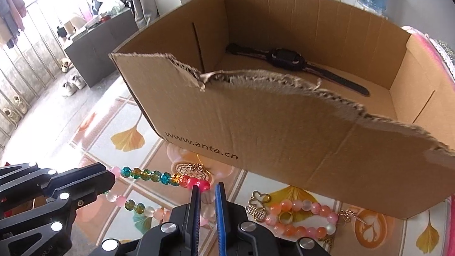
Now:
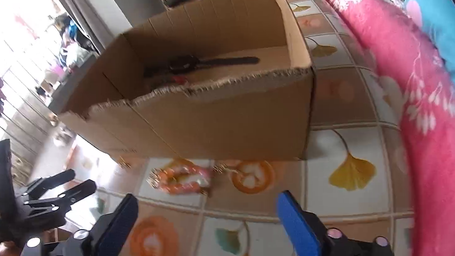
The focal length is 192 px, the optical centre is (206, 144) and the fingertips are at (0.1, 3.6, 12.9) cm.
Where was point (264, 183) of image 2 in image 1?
[379, 238]
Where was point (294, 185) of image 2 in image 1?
[396, 243]
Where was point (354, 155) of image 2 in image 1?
[431, 224]
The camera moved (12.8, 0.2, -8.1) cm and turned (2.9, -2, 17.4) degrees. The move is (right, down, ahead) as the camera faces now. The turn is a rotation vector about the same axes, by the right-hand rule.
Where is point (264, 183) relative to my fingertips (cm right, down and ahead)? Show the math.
Match in image 1: (379, 238)
Lens distortion: too large to triangulate
Depth by eye ≈ 17.7 cm
Right of the camera ≈ 5.7 cm
Down from the camera ≈ 3.8 cm
Offset = (right, down, depth) - fingertips = (5.7, 3.8, 17.7) - (0.1, 3.6, 12.9) = (5.6, 0.2, 4.8) cm
Between the fingers? no
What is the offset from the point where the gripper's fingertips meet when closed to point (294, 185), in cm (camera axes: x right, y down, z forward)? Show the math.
Match in image 1: (396, 243)
Lens distortion: too large to triangulate
Depth by eye ≈ 16.5 cm
Right of the camera ≈ 8.3 cm
Down from the camera ≈ 3.8 cm
Offset = (right, down, depth) - fingertips = (8.3, 3.8, 16.5) - (0.1, 3.6, 12.9) = (8.2, 0.2, 3.6) cm
Between the fingers? no
